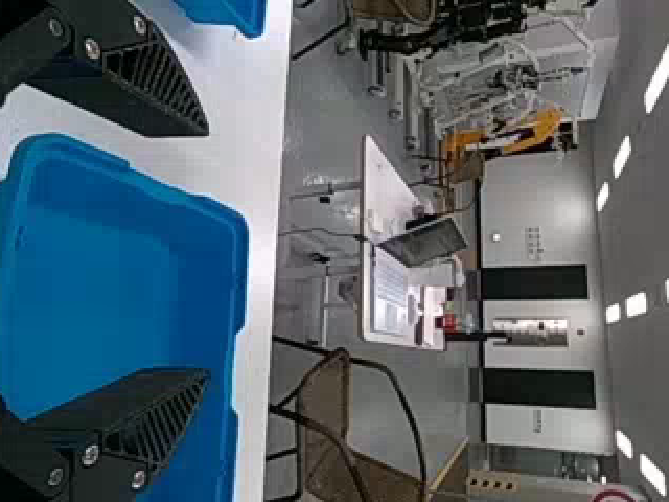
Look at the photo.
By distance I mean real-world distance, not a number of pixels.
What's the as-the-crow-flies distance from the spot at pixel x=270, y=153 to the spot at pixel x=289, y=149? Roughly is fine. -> I get 1.7 m.
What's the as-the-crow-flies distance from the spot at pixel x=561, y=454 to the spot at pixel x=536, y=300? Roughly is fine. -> I get 2.5 m.
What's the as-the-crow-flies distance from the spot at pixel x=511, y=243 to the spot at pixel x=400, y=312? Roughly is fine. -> I get 6.7 m.
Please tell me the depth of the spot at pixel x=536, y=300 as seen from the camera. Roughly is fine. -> 7.3 m from the camera.
